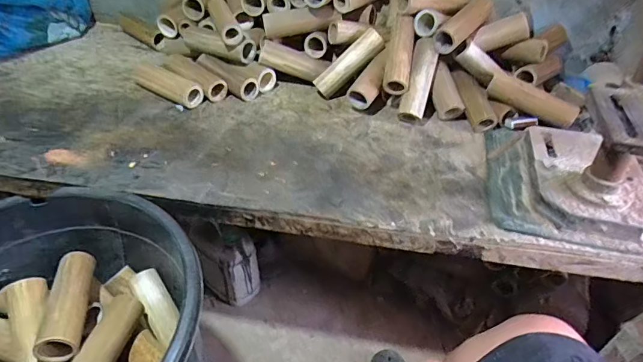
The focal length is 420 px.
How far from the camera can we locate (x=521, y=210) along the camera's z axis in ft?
2.282

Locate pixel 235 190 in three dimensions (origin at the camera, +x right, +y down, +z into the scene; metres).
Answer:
(-0.149, 0.017, 0.733)

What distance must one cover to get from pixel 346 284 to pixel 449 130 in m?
0.530

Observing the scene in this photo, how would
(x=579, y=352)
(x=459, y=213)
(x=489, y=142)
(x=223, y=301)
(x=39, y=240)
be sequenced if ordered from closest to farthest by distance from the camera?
(x=579, y=352)
(x=459, y=213)
(x=39, y=240)
(x=489, y=142)
(x=223, y=301)

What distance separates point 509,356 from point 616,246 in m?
0.259

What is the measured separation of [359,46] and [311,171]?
13.27 inches

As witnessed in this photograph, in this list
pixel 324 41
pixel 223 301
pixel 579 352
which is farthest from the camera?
pixel 223 301

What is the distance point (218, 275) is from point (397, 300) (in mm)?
486

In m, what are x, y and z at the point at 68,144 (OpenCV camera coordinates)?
(-0.493, -0.071, 0.828)

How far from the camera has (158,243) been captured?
0.727 m

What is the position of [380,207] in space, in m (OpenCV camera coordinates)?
(0.097, 0.044, 0.706)

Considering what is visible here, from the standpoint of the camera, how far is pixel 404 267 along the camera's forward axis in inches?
45.61

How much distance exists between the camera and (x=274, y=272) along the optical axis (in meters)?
1.213

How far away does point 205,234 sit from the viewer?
1.040 metres

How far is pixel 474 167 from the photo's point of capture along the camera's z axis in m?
0.816

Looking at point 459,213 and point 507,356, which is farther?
point 459,213

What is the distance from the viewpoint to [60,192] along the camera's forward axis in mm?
726

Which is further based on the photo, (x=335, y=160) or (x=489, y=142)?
(x=489, y=142)

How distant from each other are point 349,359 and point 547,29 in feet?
3.156

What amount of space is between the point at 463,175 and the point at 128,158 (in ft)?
2.055

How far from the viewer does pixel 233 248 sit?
103.0 centimetres

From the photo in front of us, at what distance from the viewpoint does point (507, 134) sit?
0.903 metres
